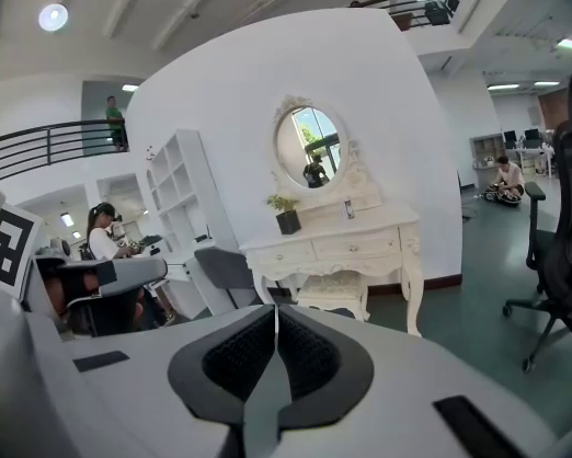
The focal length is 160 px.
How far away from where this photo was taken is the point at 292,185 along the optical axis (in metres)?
1.155

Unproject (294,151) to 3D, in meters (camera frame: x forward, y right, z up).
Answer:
(1.100, 0.059, 0.540)

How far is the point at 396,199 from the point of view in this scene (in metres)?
0.908

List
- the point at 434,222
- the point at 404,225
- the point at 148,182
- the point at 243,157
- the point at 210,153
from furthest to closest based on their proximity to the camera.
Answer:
the point at 148,182 → the point at 210,153 → the point at 243,157 → the point at 434,222 → the point at 404,225

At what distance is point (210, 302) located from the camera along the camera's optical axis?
1.294m

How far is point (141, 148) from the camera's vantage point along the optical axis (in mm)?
1951

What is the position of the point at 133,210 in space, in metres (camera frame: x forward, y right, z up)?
(2.922, -3.417, 0.387)

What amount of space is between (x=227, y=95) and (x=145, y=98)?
184.9 centimetres

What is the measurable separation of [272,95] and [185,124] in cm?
107.6

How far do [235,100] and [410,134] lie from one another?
4.220ft

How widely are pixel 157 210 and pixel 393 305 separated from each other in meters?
2.623

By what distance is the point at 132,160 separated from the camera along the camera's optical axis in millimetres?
2232

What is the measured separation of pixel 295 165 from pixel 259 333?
116.1 centimetres

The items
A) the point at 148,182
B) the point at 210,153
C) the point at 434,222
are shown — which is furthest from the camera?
the point at 148,182

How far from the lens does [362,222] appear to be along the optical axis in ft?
2.312

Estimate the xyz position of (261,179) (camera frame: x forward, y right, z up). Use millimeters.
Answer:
(1274, -194, 394)

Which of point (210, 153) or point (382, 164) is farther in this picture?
point (210, 153)

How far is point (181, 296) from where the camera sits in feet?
5.335

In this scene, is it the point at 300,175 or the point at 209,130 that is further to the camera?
the point at 209,130

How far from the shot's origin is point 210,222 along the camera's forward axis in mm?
1441

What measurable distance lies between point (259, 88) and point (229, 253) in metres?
1.223

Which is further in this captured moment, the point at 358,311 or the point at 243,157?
the point at 243,157

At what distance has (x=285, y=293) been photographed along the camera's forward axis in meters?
1.606
